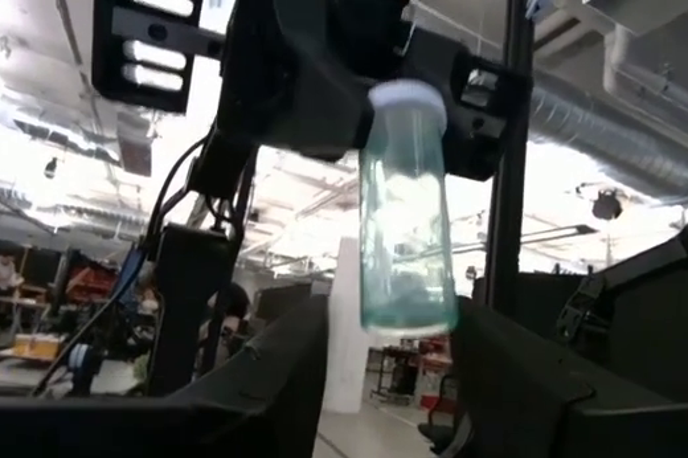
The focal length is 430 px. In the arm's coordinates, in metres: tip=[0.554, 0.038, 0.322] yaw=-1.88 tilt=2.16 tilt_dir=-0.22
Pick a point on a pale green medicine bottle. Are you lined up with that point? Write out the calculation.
Pale green medicine bottle: at (406, 225)
Where the gripper would land if lowered straight down: (397, 316)
Gap right in the picture ≈ 0.000 m
Gap up in the picture ≈ -0.003 m
Picture right, in the arm's axes = (cos(yaw), sin(yaw)) = (cos(-1.88), sin(-1.88)) = (-0.304, -0.953)
Picture up, in the arm's axes = (-sin(yaw), cos(yaw)) = (0.953, -0.304)
Move = gap right · picture right + gap up · picture up = 0.000 · (-0.304, -0.953) + (-0.003) · (0.953, -0.304) = (-0.003, 0.001) m
New position = tip + move = (0.554, 0.038) + (-0.003, 0.001) = (0.551, 0.039) m
Distance to move = √((-0.003)² + 0.001²) = 0.003 m
Lined up (within 0.02 m)? 0.003 < 0.02, so yes
